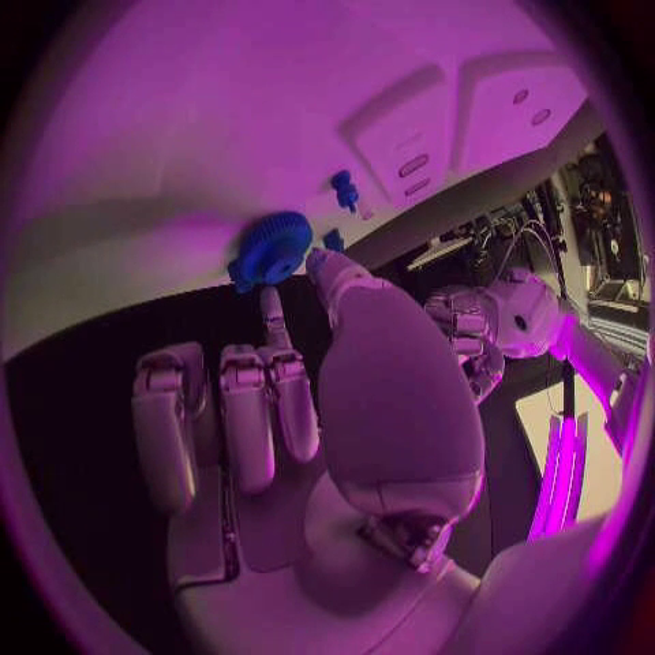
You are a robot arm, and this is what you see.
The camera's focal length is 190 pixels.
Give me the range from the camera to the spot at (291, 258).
Approximately 5.2in.
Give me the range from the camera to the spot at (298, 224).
Approximately 4.9in.
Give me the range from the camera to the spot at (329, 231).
Approximately 7.3in.
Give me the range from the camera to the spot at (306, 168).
Approximately 3.3in.
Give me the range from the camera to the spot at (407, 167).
Approximately 4.2in.
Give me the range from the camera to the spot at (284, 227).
Approximately 4.6in.
